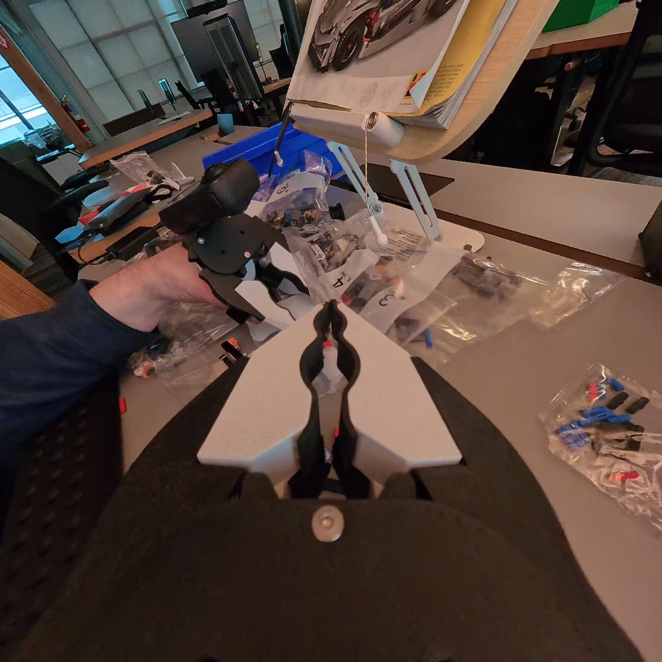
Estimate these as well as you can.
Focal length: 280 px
Depth estimate for the spot at pixel (52,40), please. Measure in inches.

About 195.1 inches.

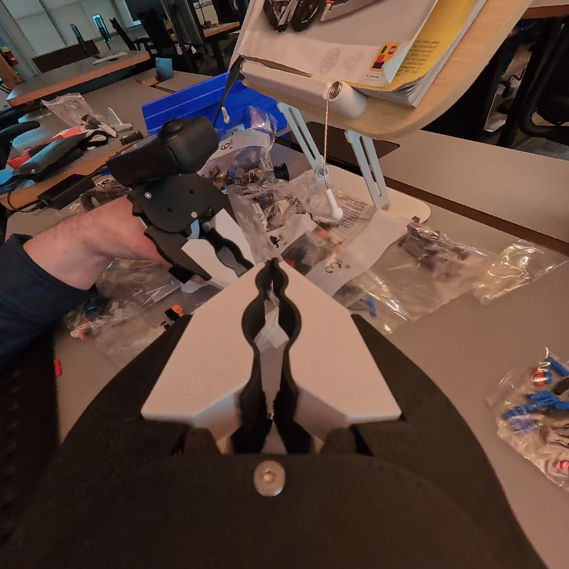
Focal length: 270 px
Depth estimate for the spot at pixel (179,169), please. Measure in inches.

About 7.4 inches.

